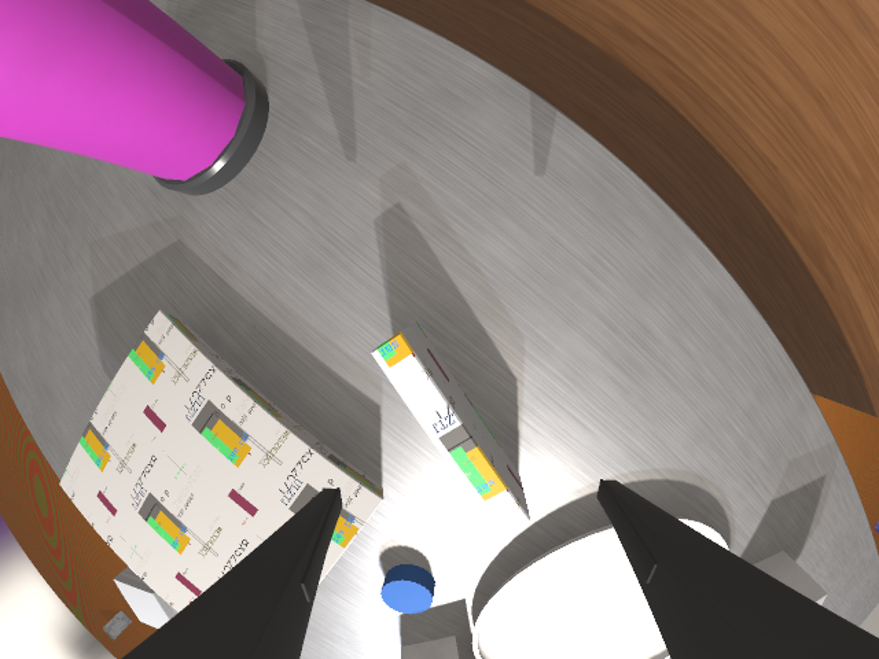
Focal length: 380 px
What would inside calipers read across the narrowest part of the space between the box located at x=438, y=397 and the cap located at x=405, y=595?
8 cm

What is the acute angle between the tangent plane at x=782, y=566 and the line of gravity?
0°

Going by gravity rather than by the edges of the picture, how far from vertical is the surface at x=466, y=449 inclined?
90°

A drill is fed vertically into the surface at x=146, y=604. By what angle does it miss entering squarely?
0°

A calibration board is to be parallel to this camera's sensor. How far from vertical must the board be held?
82°

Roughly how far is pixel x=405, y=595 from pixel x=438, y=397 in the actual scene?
15 cm

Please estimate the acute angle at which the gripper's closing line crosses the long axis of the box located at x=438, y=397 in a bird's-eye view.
57°

